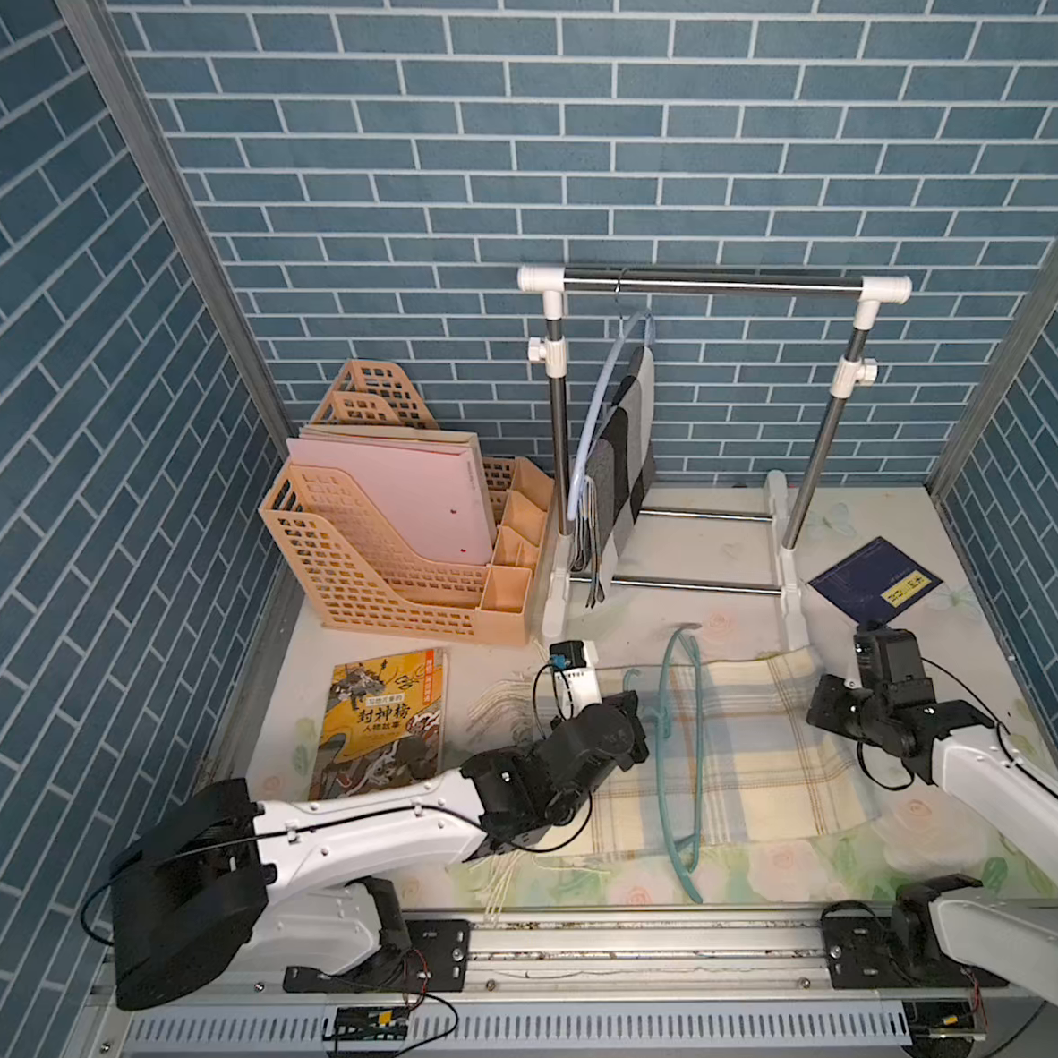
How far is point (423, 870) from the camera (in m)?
0.81
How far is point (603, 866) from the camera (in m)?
0.82
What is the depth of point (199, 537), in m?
0.94
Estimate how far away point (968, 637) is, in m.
1.04
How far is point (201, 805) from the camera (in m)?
0.45
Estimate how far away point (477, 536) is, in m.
0.98
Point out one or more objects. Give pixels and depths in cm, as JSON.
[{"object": "pink file folder", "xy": [433, 502], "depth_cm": 92.3}]
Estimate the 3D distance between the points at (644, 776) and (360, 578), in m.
0.48
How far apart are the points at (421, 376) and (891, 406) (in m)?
0.80
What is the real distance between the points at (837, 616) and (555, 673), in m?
0.57
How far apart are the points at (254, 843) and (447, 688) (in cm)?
51.7
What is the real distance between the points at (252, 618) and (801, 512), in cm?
91.1
